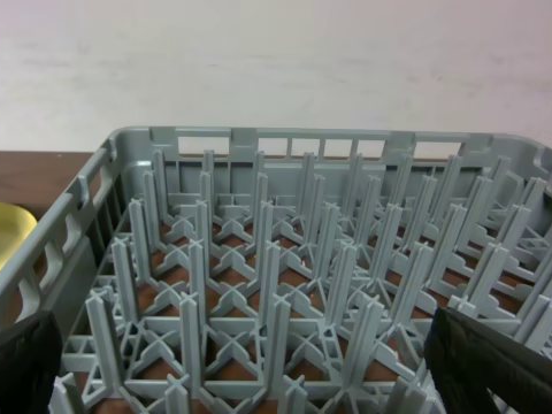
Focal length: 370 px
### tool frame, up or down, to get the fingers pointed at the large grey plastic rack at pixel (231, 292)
down

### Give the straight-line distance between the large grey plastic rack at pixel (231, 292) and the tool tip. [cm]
22.2 centimeters

